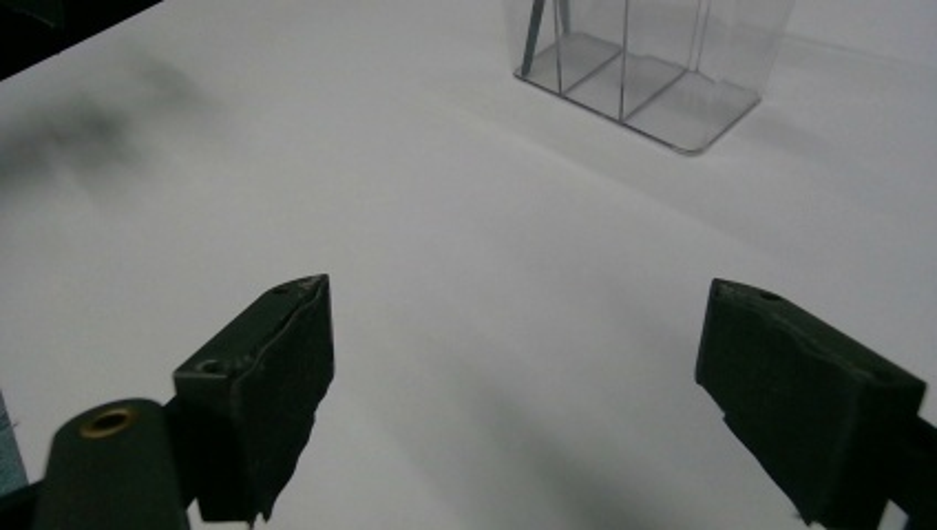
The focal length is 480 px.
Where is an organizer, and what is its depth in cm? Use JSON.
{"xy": [661, 62], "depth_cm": 19.9}
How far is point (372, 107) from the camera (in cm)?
30.0
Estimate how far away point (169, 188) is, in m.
0.295
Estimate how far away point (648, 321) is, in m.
0.177
